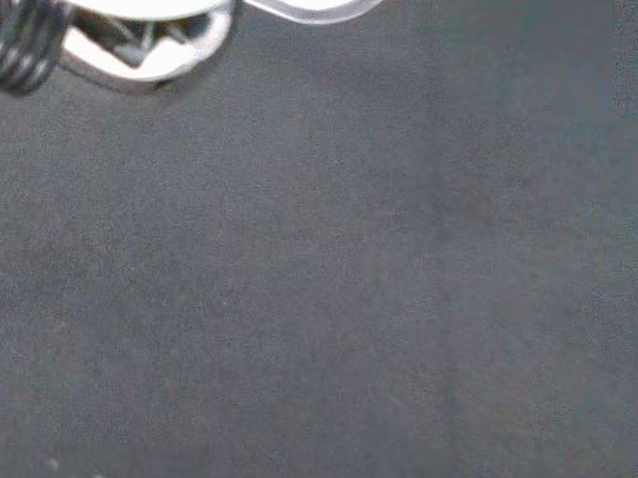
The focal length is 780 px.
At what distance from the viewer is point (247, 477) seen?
218 millimetres

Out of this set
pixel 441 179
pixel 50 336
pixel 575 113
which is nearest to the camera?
pixel 50 336

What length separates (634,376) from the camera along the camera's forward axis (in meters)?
0.252

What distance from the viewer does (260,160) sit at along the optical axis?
0.283 m

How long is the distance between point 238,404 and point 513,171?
137mm

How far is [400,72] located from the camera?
31.7cm

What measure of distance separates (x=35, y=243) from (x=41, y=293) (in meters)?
0.019

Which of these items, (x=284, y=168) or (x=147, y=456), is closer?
(x=147, y=456)

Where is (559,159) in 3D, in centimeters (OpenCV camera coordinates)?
(9.0, -3.0, 30.1)

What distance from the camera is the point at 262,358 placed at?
0.239 metres

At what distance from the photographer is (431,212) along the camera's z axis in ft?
0.915

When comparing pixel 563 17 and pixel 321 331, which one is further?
pixel 563 17

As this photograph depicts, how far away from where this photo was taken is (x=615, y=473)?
23.3cm

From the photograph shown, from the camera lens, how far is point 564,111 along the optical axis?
316mm

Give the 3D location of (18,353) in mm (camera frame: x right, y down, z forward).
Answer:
(-89, 34, 230)

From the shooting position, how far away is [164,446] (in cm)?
22.0

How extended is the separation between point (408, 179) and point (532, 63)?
0.086 meters

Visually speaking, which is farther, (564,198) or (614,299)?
(564,198)

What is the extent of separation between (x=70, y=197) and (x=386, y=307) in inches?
4.43

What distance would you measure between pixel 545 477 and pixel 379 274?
80 mm

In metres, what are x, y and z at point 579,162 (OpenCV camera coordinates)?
(0.098, -0.029, 0.301)

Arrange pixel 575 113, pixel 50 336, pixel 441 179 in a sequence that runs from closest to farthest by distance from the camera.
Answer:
pixel 50 336 < pixel 441 179 < pixel 575 113

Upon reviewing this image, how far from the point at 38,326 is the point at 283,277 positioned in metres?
0.078
